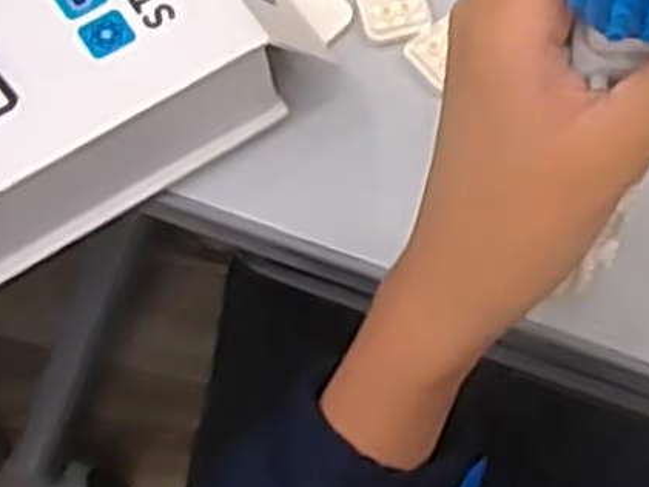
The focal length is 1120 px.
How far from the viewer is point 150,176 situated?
41.8 centimetres

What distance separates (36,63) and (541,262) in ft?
0.648

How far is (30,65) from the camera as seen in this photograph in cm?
39.1

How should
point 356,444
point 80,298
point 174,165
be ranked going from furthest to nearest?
1. point 80,298
2. point 174,165
3. point 356,444

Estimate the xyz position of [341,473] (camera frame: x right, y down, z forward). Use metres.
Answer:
(0.005, 0.065, 0.324)

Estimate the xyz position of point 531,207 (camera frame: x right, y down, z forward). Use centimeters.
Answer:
(5.2, -0.9, 27.9)

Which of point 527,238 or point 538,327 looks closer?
point 527,238

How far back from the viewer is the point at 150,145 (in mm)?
406

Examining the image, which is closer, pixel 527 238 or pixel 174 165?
pixel 527 238

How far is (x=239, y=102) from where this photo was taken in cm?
41.9

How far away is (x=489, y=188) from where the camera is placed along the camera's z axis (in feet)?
0.924

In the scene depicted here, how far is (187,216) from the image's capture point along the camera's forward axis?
0.437 m

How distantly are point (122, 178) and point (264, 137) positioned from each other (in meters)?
0.058

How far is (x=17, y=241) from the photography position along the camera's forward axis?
0.403 meters

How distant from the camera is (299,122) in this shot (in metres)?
0.438

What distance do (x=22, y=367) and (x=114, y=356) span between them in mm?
88

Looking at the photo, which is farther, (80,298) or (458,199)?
(80,298)

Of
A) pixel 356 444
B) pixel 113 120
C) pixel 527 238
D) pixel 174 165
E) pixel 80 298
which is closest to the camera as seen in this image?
pixel 527 238

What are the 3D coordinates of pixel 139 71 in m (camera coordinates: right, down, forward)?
(-0.063, -0.059, 0.386)

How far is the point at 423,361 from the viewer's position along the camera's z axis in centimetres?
30.7

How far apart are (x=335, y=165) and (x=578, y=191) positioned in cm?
17.7

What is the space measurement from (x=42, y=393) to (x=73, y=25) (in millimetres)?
580
